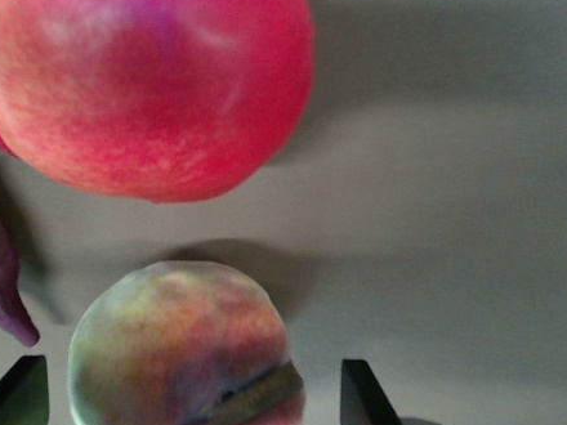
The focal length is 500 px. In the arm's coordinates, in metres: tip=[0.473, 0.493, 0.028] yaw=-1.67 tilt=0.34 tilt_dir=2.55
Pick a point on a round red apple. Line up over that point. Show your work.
Round red apple: at (138, 18)
Spot straight below the gripper: (198, 370)
Gap right in the image: about 0.002 m
Gap up in the image: about 0.113 m
Image right, in the arm's axes = (cos(yaw), sin(yaw)) = (cos(-1.67), sin(-1.67)) = (-0.099, -0.995)
Image up, in the arm's axes = (-sin(yaw), cos(yaw)) = (0.995, -0.099)
Move = gap right * image right + gap up * image up = 0.002 * (-0.099, -0.995) + 0.113 * (0.995, -0.099) = (0.112, -0.013) m
Goal = tip + move = (0.473, 0.493) + (0.112, -0.013) = (0.585, 0.480) m
Distance to move = sqrt(0.112^2 + (-0.013)^2) = 0.113 m
Already lined up (within 0.02 m)? 0.113 >= 0.02, so no
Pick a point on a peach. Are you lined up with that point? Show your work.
Peach: at (181, 334)
Spot straight below the gripper: (198, 370)
Gap right in the image: about -0.001 m
Gap up in the image: about 0.027 m
Image right, in the arm's axes = (cos(yaw), sin(yaw)) = (cos(-1.67), sin(-1.67)) = (-0.099, -0.995)
Image up, in the arm's axes = (-sin(yaw), cos(yaw)) = (0.995, -0.099)
Move = gap right * image right + gap up * image up = -0.001 * (-0.099, -0.995) + 0.027 * (0.995, -0.099) = (0.027, -0.002) m
Goal = tip + move = (0.473, 0.493) + (0.027, -0.002) = (0.500, 0.491) m
Distance to move = sqrt(0.027^2 + (-0.002)^2) = 0.027 m
Lined up (within 0.02 m)? 0.027 >= 0.02, so no
